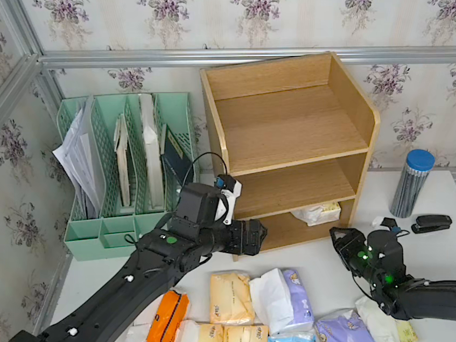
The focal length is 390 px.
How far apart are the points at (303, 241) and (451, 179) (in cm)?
53.9
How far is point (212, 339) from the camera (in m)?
0.843
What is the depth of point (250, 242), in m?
0.739
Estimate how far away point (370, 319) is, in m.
0.869
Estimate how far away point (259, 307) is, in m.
0.903
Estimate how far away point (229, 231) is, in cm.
73.7
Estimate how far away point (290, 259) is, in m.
1.035
